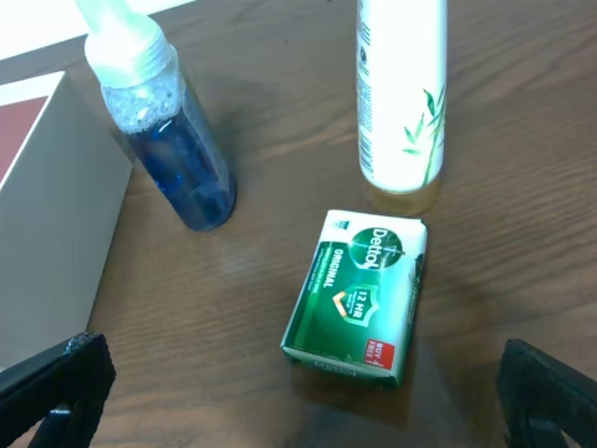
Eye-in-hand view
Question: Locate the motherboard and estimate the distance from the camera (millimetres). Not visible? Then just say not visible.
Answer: not visible

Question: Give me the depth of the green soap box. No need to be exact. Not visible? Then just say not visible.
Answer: About 199 millimeters.

